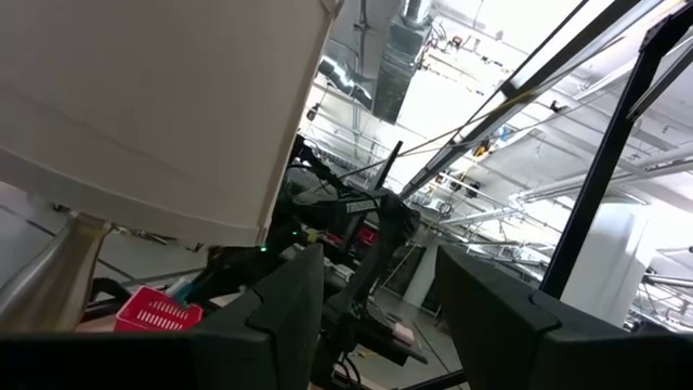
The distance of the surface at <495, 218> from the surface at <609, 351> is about 5.612 m.
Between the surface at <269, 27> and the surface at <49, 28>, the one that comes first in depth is the surface at <49, 28>.
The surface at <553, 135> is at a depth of 3.602 m.
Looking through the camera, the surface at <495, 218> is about 5.223 m away.
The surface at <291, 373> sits 0.069 m from the camera.
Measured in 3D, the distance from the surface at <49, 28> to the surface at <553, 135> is 4.150 m.
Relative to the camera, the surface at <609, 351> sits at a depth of 0.045 m.
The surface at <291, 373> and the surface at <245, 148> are 0.199 m apart.
